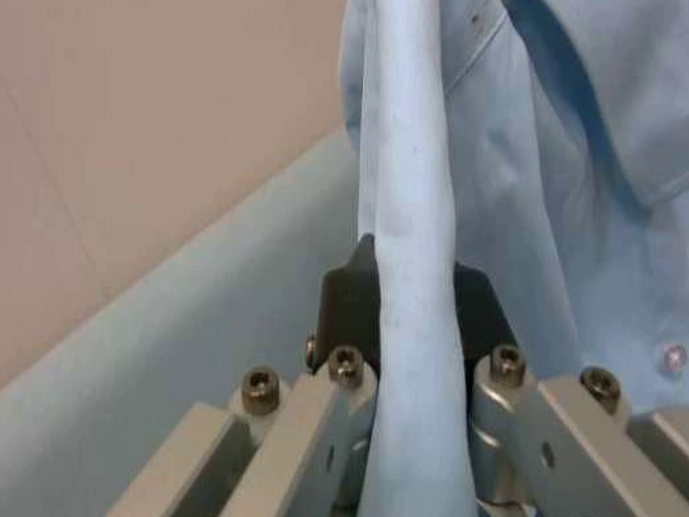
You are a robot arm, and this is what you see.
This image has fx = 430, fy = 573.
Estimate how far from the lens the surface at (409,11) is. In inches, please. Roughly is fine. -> approx. 5 in
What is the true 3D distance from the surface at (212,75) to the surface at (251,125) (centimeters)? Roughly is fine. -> approx. 8 cm
